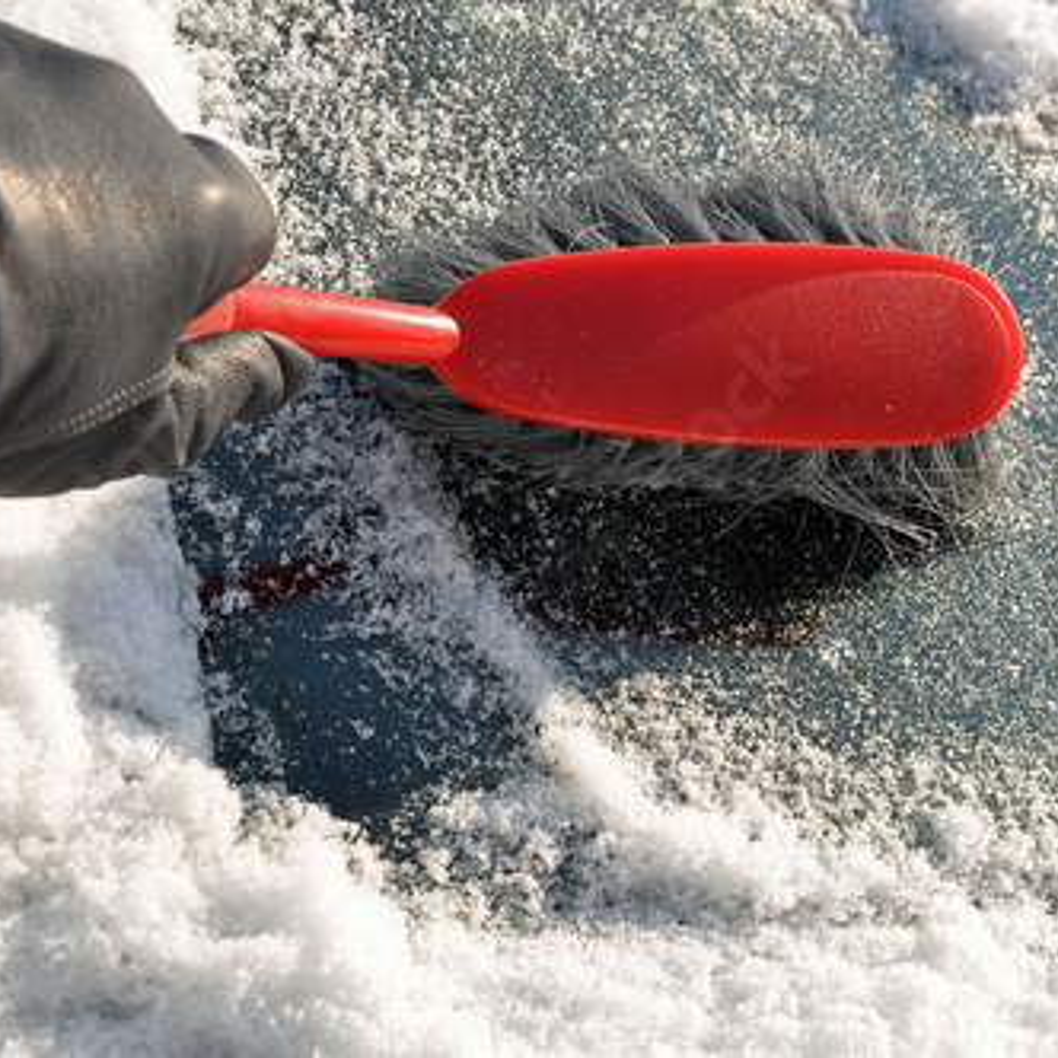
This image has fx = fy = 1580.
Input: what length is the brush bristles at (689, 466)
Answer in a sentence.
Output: The longest measurement of the brush bristles at (689, 466) is around 17.9 centimetres.
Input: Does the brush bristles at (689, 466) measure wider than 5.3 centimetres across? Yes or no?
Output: yes
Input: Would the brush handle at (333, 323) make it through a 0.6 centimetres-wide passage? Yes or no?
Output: no
